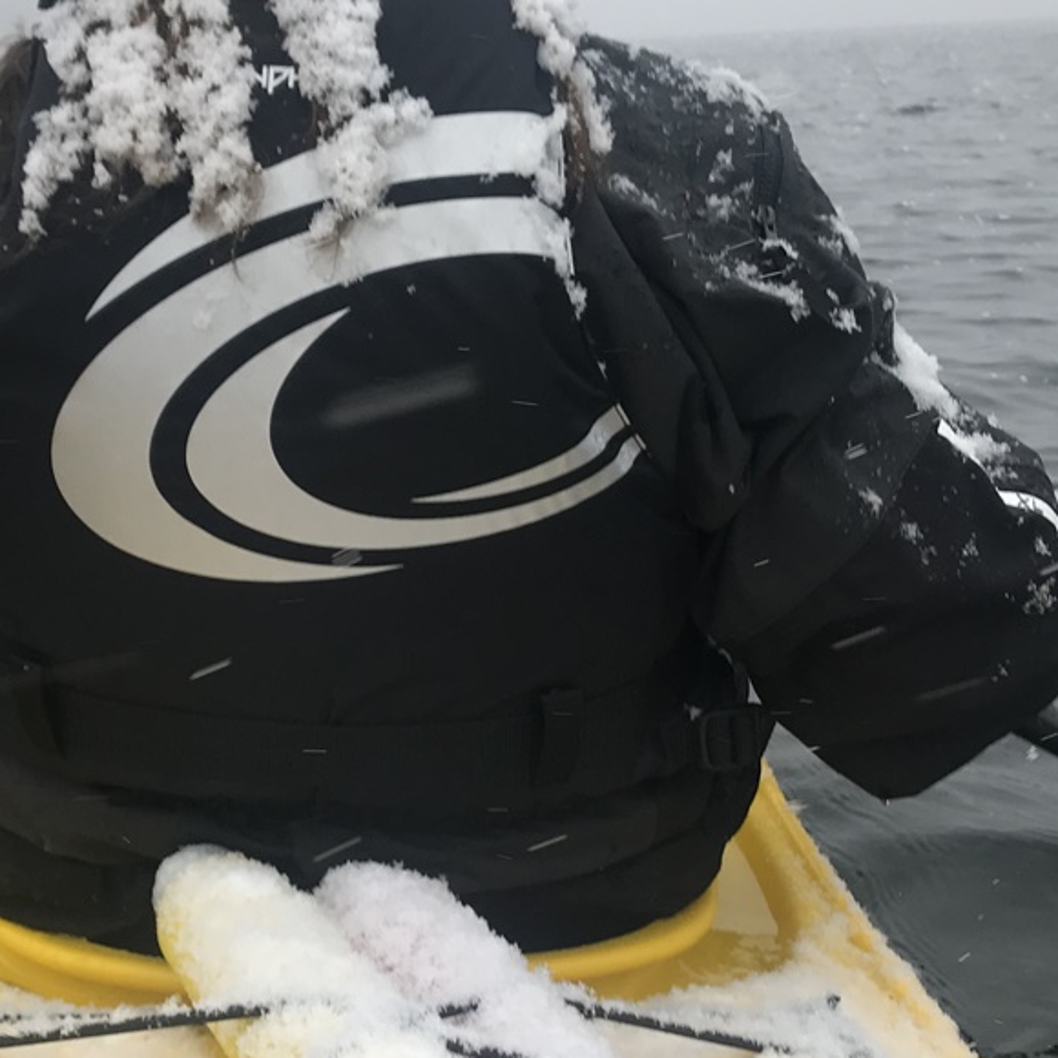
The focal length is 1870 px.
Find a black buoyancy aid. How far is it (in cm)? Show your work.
Location: (318, 477)
Opposite edges: (39, 814), (557, 106)
Size in the image = √((557 - 39)² + (814 - 106)²) = 877 px
Real size ≈ 40.7 cm
Distance from the camera = focal length · real size / size in the image = 1870 · 40.7 / 877 = 86.8 cm
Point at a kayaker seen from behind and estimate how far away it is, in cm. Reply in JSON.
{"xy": [367, 342], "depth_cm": 82.7}
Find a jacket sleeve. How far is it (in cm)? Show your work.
Location: (812, 442)
Opposite edges: (595, 42), (982, 743)
Size in the image = √((982 - 595)² + (743 - 42)²) = 801 px
Real size ≈ 37.0 cm
Distance from the camera = focal length · real size / size in the image = 1870 · 37.0 / 801 = 86.4 cm
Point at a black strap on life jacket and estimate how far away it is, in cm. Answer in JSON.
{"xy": [332, 752], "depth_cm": 91.5}
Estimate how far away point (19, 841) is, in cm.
100.2
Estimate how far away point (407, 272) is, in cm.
81.6
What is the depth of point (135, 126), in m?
0.811
